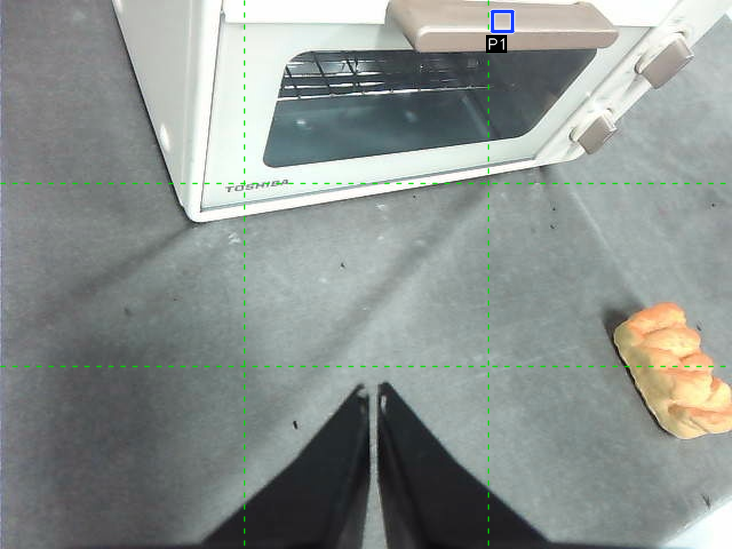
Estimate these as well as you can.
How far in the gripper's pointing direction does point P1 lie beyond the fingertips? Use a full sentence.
The forward distance from the fingertips along the approach axis to point P1 is 16.1cm.

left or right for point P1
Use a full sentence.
With respect to the fingers, point P1 is located on the right.

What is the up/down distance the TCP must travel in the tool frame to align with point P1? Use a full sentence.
On the wrist cam picture, point P1 is away from where the fingers aim, vertically, by 9.8cm up.

